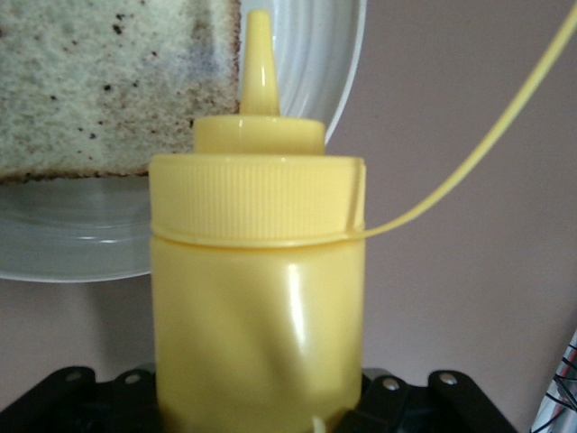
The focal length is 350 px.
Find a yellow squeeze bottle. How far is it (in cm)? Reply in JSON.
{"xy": [259, 263], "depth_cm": 7.8}
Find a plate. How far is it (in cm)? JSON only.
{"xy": [78, 230], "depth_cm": 14.2}
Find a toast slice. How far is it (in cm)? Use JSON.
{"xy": [109, 80], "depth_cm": 12.3}
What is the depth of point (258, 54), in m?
0.10
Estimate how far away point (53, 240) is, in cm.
13.7
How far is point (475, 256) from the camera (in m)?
0.29
